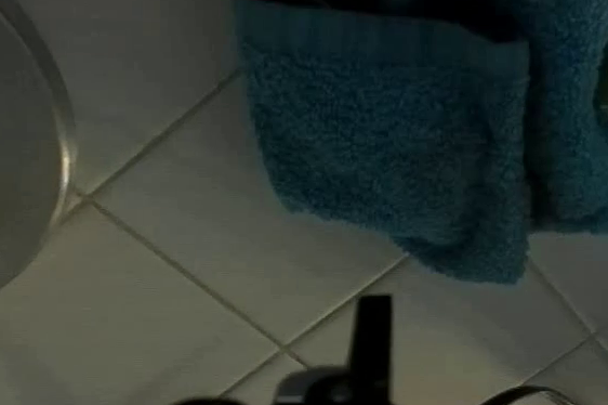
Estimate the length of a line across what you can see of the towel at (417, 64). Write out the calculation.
True size ≈ 11.3 cm
Edge pixels: (241, 64), (603, 64)
Size in the image = 603 - 241 = 362 px
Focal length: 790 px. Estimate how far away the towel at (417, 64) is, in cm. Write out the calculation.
Depth = focal length * true size / size in the image = 790 * 11.3 / 362 = 24.7 cm
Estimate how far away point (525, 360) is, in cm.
41.4
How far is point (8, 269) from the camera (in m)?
0.283
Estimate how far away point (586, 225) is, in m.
0.298
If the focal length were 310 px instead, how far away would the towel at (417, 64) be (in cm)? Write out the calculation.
Depth = focal length * true size / size in the image = 310 * 11.3 / 362 = 9.7 cm
